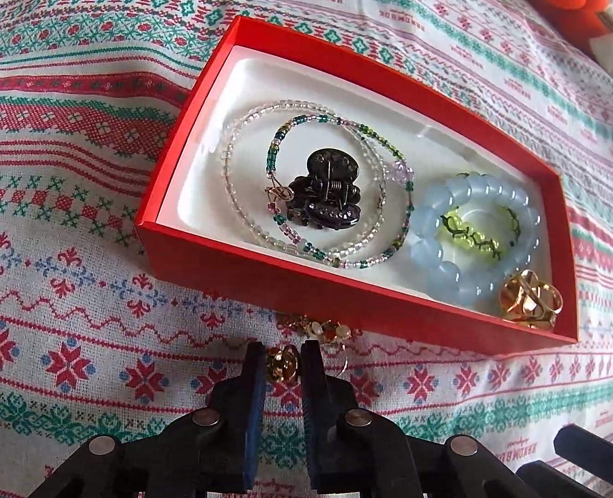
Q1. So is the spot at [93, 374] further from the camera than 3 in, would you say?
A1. yes

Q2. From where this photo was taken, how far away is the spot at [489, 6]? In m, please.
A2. 0.290 m

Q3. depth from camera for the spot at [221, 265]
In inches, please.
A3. 3.7 in

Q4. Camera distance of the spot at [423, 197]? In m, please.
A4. 0.137 m

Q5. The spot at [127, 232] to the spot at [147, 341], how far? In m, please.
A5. 0.046 m

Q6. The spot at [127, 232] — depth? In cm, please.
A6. 12.6 cm

